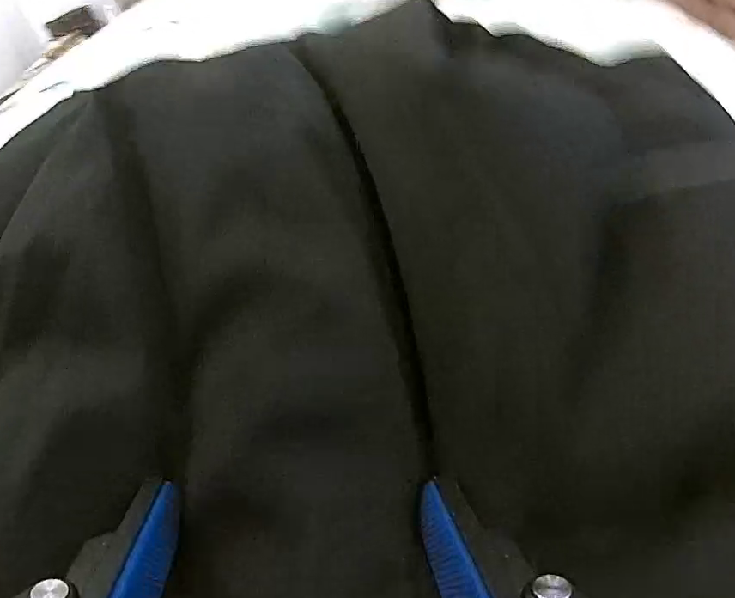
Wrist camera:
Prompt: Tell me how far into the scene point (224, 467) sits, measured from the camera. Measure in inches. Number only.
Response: 4.2

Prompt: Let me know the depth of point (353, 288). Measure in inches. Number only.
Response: 5.1

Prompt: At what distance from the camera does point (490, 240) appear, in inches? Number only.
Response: 5.6

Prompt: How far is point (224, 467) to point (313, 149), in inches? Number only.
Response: 3.8

